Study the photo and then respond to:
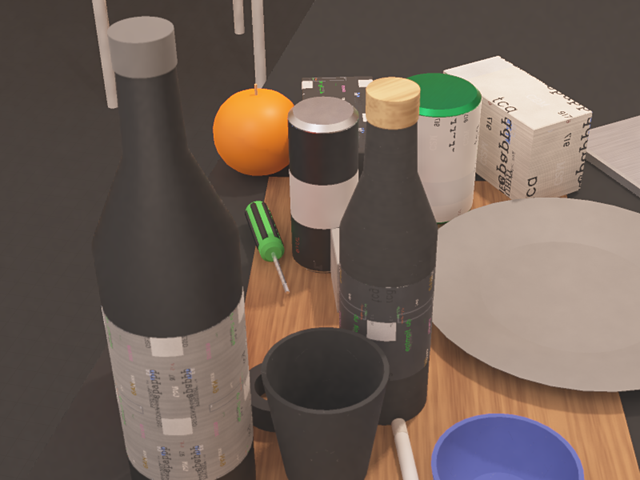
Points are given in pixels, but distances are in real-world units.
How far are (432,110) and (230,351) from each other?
0.335 meters

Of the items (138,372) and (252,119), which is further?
(252,119)

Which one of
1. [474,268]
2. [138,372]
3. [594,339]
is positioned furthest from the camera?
[474,268]

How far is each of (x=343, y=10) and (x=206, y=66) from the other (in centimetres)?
153.2

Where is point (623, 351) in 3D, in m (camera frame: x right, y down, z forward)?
(0.216, 0.079, 0.718)

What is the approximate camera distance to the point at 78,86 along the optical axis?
2.656m

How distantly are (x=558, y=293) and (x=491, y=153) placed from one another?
0.566ft

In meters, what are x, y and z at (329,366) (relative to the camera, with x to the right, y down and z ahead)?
(0.006, 0.079, 0.633)

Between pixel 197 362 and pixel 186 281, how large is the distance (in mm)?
53

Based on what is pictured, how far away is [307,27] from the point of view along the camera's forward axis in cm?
121.6

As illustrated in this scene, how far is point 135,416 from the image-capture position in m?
0.556

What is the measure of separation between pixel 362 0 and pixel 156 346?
858 mm

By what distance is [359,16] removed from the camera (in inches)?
48.90

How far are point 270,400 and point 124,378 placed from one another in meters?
0.089

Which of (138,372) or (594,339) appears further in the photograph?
(594,339)

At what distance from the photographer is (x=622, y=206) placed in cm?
88.7

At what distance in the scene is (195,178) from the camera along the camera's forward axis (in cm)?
49.5

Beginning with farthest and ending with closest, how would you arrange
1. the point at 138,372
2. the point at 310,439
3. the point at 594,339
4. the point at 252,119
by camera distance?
the point at 252,119
the point at 594,339
the point at 310,439
the point at 138,372

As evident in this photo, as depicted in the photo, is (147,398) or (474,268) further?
(474,268)

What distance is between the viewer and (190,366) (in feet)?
1.728

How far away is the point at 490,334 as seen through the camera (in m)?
0.727

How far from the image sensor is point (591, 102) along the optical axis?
1048 mm

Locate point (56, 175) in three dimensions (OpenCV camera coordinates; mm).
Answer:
(-596, -146, 2285)
